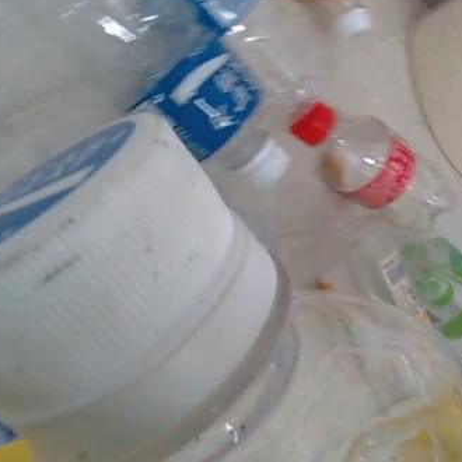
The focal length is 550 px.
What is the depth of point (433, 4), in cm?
70.9
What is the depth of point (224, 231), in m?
0.063
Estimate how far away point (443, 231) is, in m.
0.556
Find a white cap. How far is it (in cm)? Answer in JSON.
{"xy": [98, 301], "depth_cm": 5.2}
